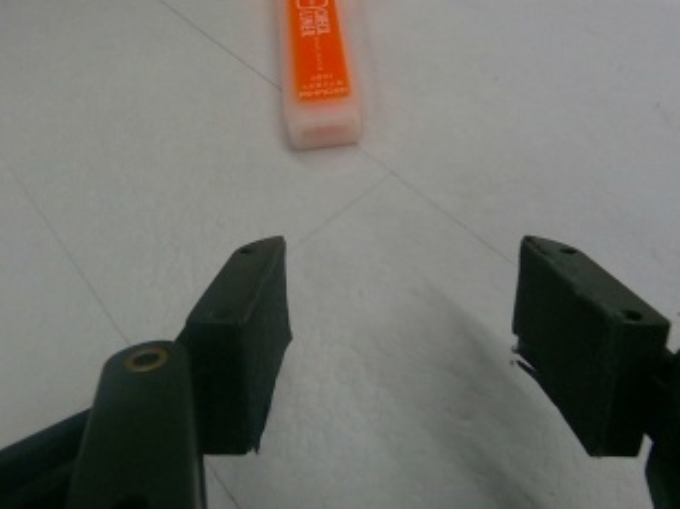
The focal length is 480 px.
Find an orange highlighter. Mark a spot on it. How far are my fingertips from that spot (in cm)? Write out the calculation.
Where the fingertips would meet: at (397, 274), depth ~ 11.2 cm
Orange highlighter: at (318, 79), depth ~ 15.9 cm
Ahead = object depth - fingertip depth = 15.9 - 11.2 = 4.7 cm
Right of the fingertips ~ -2.3 cm
Down from the fingertips ~ -6.2 cm
Straight-line distance = sqrt(ahead**2 + right**2 + down**2) = sqrt(4.7**2 + (-2.3)**2 + (-6.2)**2) = 8.1 cm
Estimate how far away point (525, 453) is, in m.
0.109
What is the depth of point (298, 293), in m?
0.134
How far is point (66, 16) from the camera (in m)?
0.218
